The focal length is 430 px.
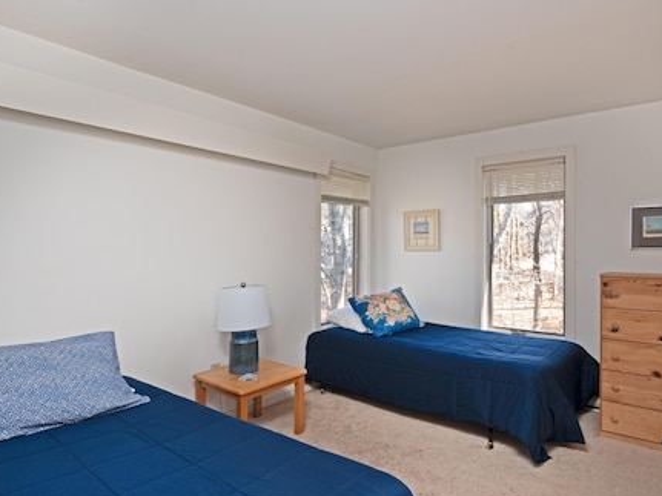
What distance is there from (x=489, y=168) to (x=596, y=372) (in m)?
2.02

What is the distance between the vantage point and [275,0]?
1.93 m

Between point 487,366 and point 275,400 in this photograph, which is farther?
point 275,400

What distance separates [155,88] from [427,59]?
5.86 feet

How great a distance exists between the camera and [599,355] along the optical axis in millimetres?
3018

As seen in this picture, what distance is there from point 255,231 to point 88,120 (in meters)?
1.40

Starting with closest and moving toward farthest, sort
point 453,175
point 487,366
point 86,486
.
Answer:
point 86,486, point 487,366, point 453,175

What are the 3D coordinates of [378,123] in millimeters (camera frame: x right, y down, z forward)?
(452, -1131, 3834)

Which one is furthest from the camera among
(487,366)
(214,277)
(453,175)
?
(453,175)

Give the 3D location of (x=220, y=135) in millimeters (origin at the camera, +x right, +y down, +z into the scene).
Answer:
(-780, -818, 3219)

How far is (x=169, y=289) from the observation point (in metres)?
3.08

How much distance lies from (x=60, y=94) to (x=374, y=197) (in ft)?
9.84

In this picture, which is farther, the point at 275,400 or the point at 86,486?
the point at 275,400

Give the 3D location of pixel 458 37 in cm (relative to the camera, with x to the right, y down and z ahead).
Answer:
(68, -111, 217)

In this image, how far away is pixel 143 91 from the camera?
2.90 m

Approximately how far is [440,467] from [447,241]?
228 centimetres

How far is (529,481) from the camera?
7.60 ft

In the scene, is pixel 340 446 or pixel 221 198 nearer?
pixel 340 446

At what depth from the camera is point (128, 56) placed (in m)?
2.63

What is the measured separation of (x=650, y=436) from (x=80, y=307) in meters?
3.63

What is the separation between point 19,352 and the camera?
7.39ft

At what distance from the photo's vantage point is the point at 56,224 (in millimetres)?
2574

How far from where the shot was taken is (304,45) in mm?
2356
